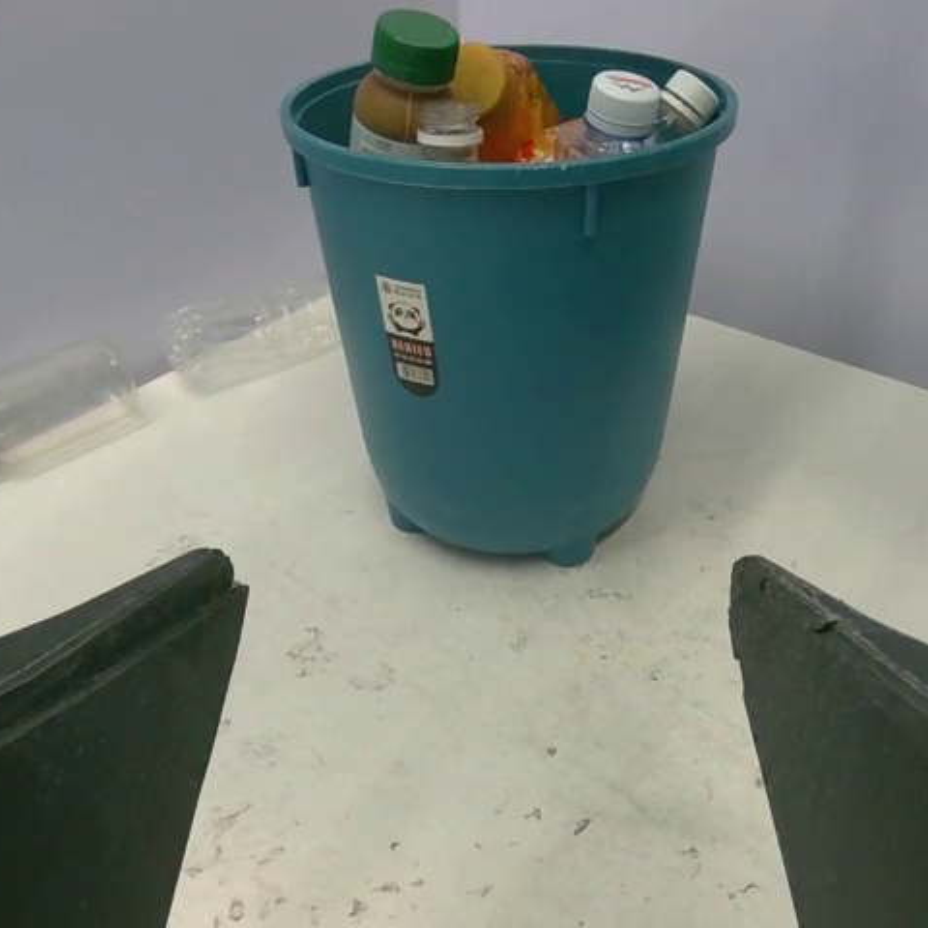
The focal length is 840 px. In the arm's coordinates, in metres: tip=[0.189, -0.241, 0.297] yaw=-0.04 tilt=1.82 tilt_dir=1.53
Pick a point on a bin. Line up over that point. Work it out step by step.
Bin: pixel (509, 269)
Going straight down, the gripper lands: below the image
Offset right in the image ≈ 0.002 m
Offset up in the image ≈ 0.255 m
Image right, in the arm's axes = (cos(yaw), sin(yaw)) = (cos(-0.04), sin(-0.04)) = (0.999, -0.040)
Image up, in the arm's axes = (-sin(yaw), cos(yaw)) = (0.040, 0.999)
Move = offset right * image right + offset up * image up = 0.002 * (0.999, -0.040) + 0.255 * (0.040, 0.999) = (0.012, 0.255) m
Target = tip + move = (0.189, -0.241) + (0.012, 0.255) = (0.201, 0.014) m
Length of the move = sqrt(0.012^2 + 0.255^2) = 0.255 m
Lined up already (within 0.02 m)? 0.255 >= 0.02, so no
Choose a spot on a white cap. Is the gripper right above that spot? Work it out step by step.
White cap: pixel (623, 101)
Going straight down, the gripper lands: below the image
Offset right in the image ≈ 0.052 m
Offset up in the image ≈ 0.289 m
Image right, in the arm's axes = (cos(yaw), sin(yaw)) = (cos(-0.04), sin(-0.04)) = (0.999, -0.040)
Image up, in the arm's axes = (-sin(yaw), cos(yaw)) = (0.040, 0.999)
Move = offset right * image right + offset up * image up = 0.052 * (0.999, -0.040) + 0.289 * (0.040, 0.999) = (0.064, 0.287) m
Target = tip + move = (0.189, -0.241) + (0.064, 0.287) = (0.253, 0.046) m
Length of the move = sqrt(0.064^2 + 0.287^2) = 0.294 m
Lined up (within 0.02 m)? 0.294 >= 0.02, so no
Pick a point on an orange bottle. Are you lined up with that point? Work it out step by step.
Orange bottle: pixel (497, 82)
Going straight down, the gripper lands: below the image
Offset right in the image ≈ -0.005 m
Offset up in the image ≈ 0.323 m
Image right, in the arm's axes = (cos(yaw), sin(yaw)) = (cos(-0.04), sin(-0.04)) = (0.999, -0.040)
Image up, in the arm's axes = (-sin(yaw), cos(yaw)) = (0.040, 0.999)
Move = offset right * image right + offset up * image up = -0.005 * (0.999, -0.040) + 0.323 * (0.040, 0.999) = (0.008, 0.323) m
Target = tip + move = (0.189, -0.241) + (0.008, 0.323) = (0.197, 0.082) m
Length of the move = sqrt(0.008^2 + 0.323^2) = 0.323 m
Lined up (within 0.02 m)? 0.323 >= 0.02, so no
